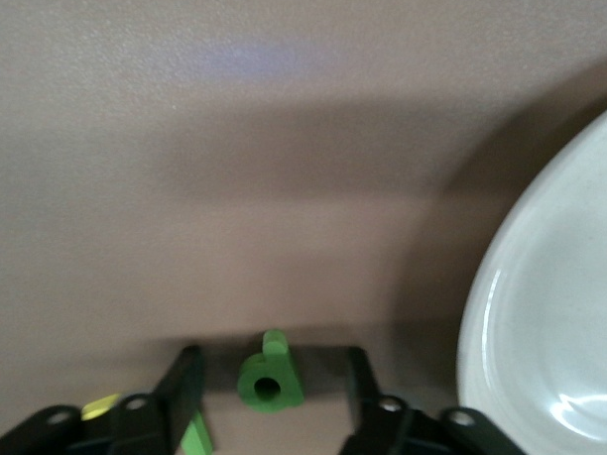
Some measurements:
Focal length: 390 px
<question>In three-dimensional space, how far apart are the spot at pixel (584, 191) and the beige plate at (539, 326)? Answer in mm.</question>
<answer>52 millimeters</answer>
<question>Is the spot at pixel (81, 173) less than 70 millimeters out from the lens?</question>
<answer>no</answer>
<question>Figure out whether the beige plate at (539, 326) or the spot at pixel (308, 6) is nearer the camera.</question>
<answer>the spot at pixel (308, 6)</answer>
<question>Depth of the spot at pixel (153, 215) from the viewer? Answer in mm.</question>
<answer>136 millimeters</answer>
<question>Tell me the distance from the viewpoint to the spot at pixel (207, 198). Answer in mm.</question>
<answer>134 millimeters</answer>
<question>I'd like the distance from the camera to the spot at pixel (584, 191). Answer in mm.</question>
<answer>128 millimeters</answer>
